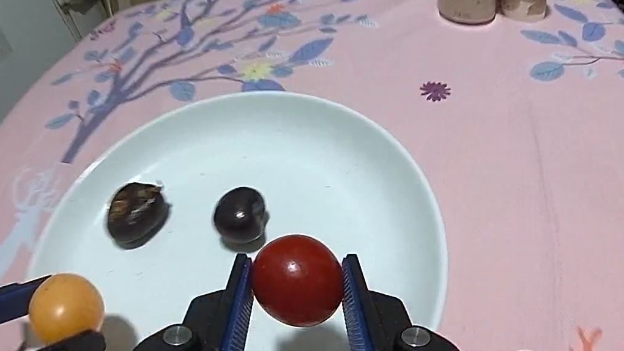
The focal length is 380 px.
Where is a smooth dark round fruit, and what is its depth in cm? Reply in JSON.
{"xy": [239, 213], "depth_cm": 20.8}
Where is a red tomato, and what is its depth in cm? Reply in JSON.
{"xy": [297, 279], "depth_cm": 10.8}
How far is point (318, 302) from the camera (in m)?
0.108
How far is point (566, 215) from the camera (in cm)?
18.9
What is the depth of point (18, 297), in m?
0.149
